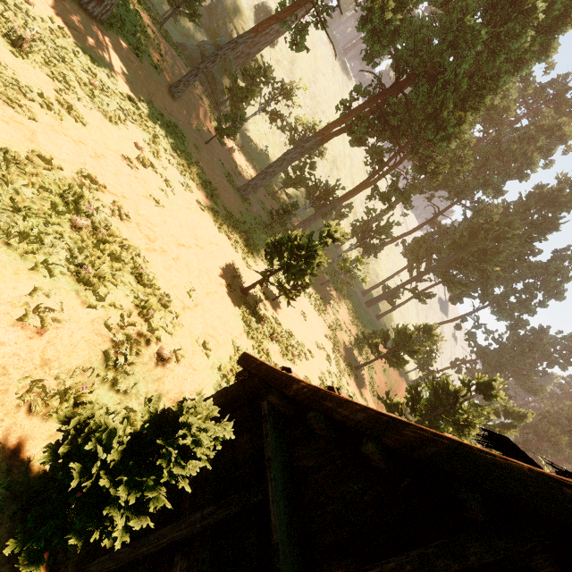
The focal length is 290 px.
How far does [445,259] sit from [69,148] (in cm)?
4274

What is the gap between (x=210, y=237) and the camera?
1561 centimetres

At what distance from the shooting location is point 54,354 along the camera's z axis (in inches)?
203

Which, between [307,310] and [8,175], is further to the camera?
[307,310]

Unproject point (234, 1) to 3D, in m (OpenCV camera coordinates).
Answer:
(-6.30, -34.90, 35.06)

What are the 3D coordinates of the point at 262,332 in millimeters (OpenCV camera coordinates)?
(-1196, 2370, 14445)

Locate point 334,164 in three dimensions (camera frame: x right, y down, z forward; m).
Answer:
(9.67, -24.03, 56.75)

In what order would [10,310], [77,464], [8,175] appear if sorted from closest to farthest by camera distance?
[77,464] → [10,310] → [8,175]

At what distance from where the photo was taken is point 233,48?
1795 cm

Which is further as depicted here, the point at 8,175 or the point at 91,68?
the point at 91,68

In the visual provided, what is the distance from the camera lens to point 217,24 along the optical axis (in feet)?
115

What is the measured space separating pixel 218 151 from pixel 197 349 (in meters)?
20.1

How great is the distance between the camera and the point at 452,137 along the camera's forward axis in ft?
72.3

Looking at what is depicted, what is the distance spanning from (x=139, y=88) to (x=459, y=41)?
1885 cm

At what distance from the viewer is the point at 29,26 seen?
10234mm

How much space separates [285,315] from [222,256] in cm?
671

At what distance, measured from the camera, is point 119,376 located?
6.35m

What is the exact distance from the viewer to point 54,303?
533 cm

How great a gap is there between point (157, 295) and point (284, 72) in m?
54.7

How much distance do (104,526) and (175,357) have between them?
4486 millimetres

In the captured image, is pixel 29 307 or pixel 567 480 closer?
pixel 567 480

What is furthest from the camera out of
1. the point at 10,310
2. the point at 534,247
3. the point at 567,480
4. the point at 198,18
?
the point at 534,247

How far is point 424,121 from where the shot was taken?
873 inches
